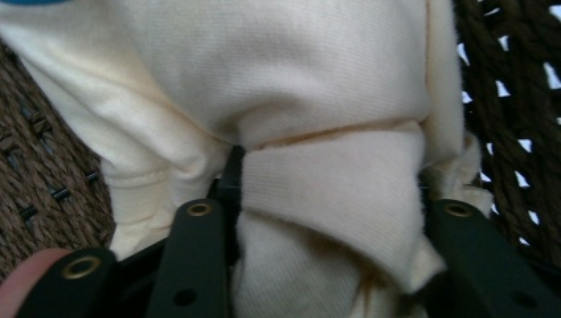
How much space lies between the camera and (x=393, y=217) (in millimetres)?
61

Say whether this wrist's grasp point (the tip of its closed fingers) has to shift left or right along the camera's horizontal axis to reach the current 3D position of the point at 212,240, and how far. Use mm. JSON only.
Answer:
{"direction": "left", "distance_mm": 26}

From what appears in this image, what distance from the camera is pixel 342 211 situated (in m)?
0.061

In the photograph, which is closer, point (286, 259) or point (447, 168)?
point (286, 259)

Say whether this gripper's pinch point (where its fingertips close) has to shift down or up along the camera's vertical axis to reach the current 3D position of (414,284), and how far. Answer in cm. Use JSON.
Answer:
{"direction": "down", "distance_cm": 2.6}

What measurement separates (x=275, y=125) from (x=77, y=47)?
0.077m

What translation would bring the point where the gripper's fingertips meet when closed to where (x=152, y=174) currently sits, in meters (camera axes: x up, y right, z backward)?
(-0.004, -0.060, 0.000)

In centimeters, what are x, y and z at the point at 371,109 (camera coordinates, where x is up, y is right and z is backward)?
(1.2, 2.1, -6.7)

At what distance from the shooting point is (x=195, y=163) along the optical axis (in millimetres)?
101

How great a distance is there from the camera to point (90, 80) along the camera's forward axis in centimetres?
9.7

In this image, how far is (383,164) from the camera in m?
0.065

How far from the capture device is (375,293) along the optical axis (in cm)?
6.7

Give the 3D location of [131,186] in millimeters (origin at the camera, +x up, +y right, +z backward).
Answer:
(-11, -59, -113)

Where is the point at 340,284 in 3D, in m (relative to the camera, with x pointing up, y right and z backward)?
(-0.029, 0.014, -0.066)

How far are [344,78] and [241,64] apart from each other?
0.026 m

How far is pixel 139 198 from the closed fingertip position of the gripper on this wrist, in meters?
0.068

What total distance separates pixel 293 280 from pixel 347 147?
0.032 meters

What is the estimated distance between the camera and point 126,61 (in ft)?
0.317

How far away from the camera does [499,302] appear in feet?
0.167

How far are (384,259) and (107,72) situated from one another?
0.103m

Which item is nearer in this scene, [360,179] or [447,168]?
[360,179]

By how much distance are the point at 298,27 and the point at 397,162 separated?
1.52 inches

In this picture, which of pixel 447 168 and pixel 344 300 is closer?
pixel 344 300

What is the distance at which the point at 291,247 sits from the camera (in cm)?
6.6
